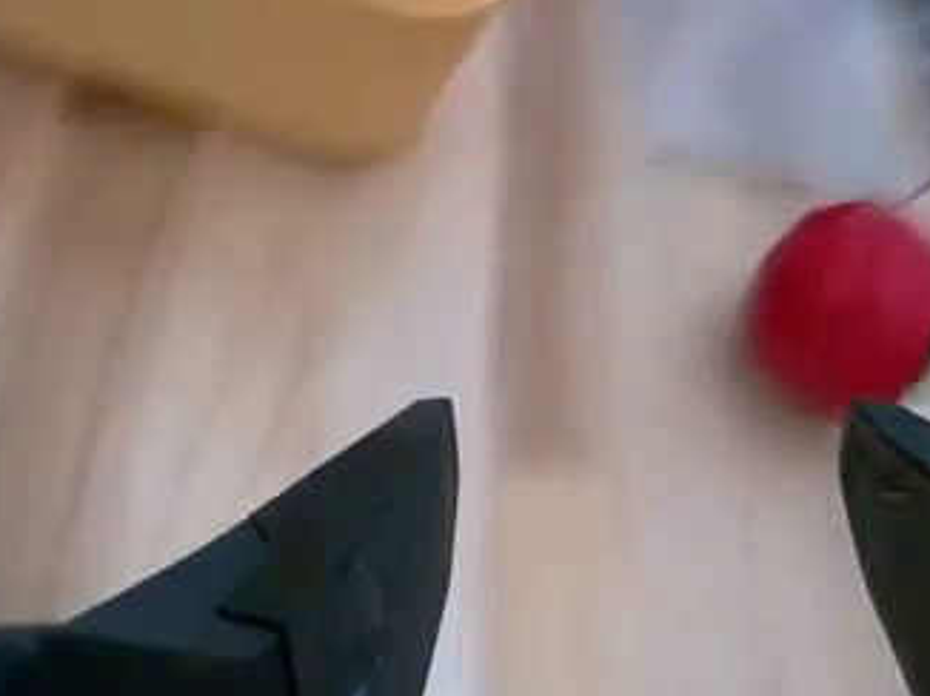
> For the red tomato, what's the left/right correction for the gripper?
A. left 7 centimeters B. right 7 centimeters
B. right 7 centimeters
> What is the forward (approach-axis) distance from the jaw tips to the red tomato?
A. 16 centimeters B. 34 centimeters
A. 16 centimeters
